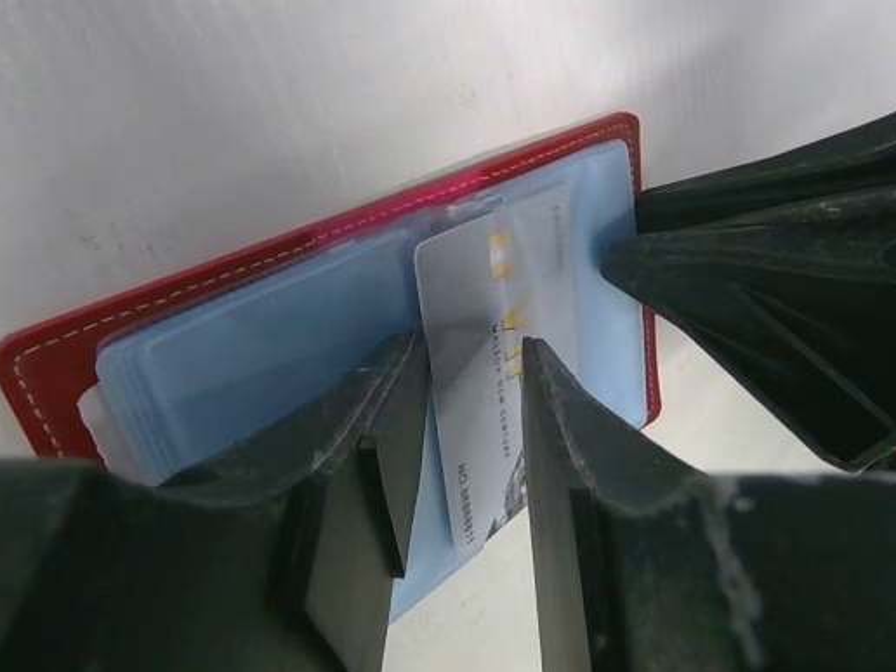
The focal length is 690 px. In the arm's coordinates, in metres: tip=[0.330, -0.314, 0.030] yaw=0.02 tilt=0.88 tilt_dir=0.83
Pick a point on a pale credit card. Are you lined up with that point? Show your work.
Pale credit card: pixel (495, 276)
Going straight down, the gripper lands at: (402, 320)
Offset right in the image ≈ 0.023 m
Offset up in the image ≈ 0.008 m
Image right, in the arm's axes = (cos(yaw), sin(yaw)) = (cos(0.02), sin(0.02)) = (1.000, 0.020)
Image up, in the arm's axes = (-sin(yaw), cos(yaw)) = (-0.020, 1.000)
Move = offset right × image right + offset up × image up = 0.023 × (1.000, 0.020) + 0.008 × (-0.020, 1.000) = (0.023, 0.008) m
Goal = tip + move = (0.330, -0.314) + (0.023, 0.008) = (0.353, -0.306) m
Distance to move = √(0.023² + 0.008²) = 0.024 m
Lined up (within 0.02 m)? 0.024 ≥ 0.02, so no
